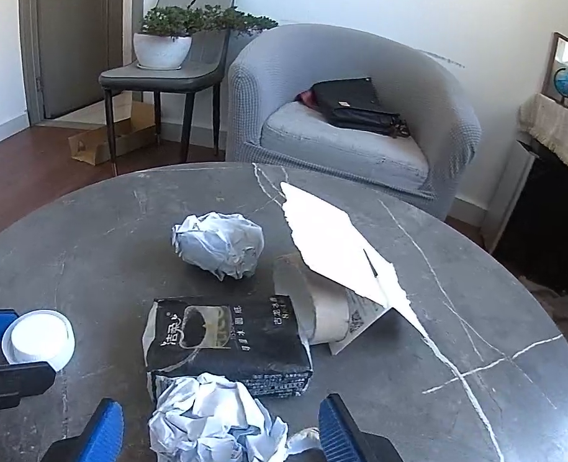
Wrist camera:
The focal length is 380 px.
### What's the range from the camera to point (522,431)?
~17 centimeters

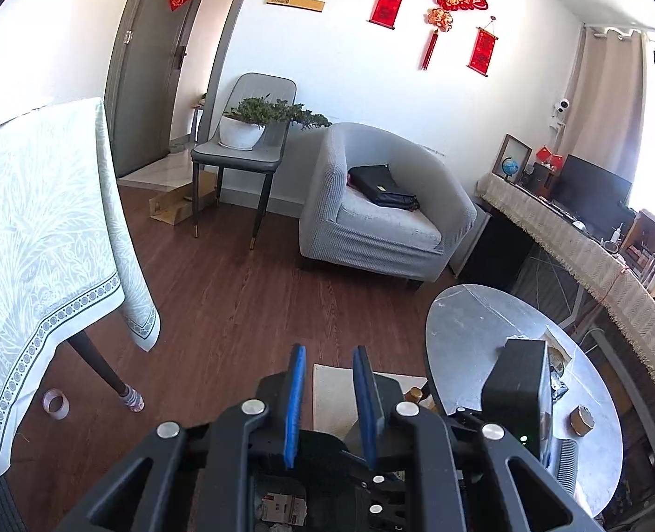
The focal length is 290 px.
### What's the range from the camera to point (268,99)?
~126 centimeters

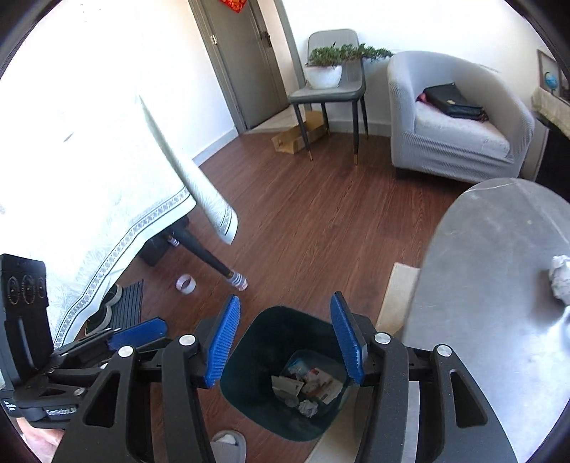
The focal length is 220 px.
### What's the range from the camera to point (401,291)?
~63 centimeters

